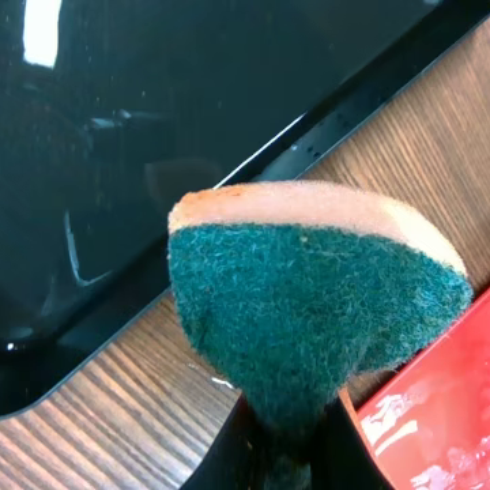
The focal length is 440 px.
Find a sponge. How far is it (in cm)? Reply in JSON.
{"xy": [320, 274], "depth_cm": 6.9}
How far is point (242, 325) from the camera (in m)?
0.072
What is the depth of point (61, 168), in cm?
16.2
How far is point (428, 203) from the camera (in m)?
0.219
